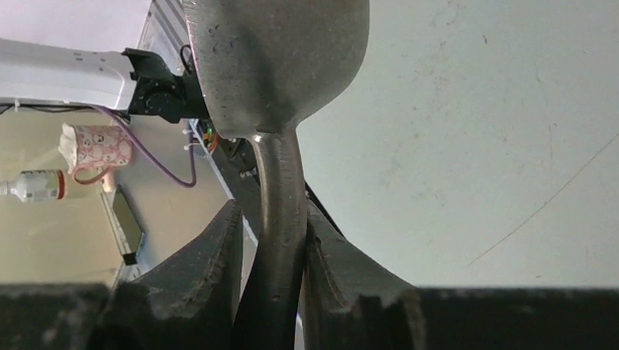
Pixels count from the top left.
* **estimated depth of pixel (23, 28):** 71.4 cm
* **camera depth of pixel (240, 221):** 13.3 cm
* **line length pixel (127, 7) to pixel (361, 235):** 64.8 cm
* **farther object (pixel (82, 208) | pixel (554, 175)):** pixel (82, 208)
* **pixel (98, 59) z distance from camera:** 50.0 cm
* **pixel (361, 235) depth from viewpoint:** 47.1 cm
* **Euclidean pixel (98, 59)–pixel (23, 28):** 35.2 cm
